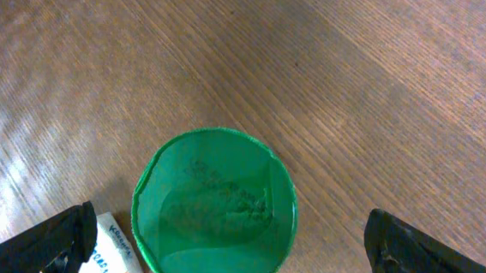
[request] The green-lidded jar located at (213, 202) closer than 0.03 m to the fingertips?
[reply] Yes.
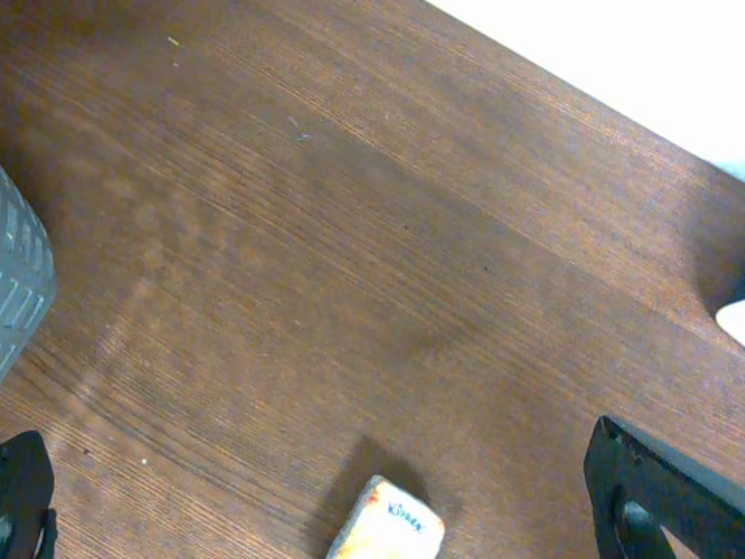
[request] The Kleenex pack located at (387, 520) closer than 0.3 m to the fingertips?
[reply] Yes.
